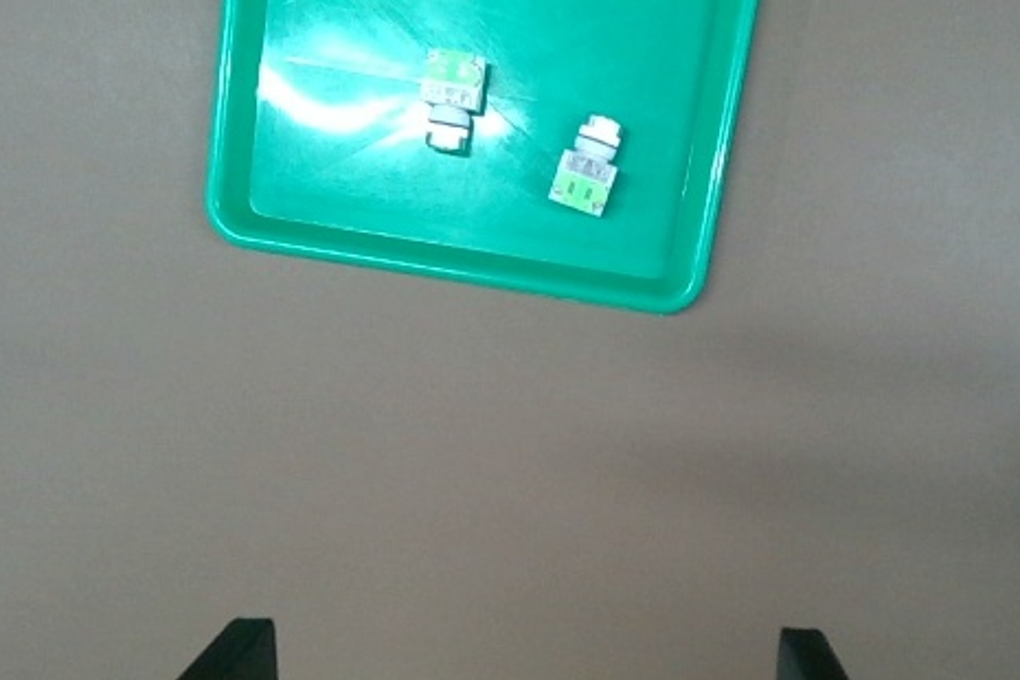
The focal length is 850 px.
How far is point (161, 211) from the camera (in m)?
0.583
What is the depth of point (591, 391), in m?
0.613
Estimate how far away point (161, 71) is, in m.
0.565
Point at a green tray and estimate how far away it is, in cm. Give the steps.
Location: (606, 7)
Endpoints: (222, 37), (730, 126)
Apparent span = sqrt((730 - 222)^2 + (126 - 37)^2) = 516 px
Real span ≈ 33.3 cm
Depth = focal length * real span / apparent span = 850 * 33.3 / 516 = 54.9 cm
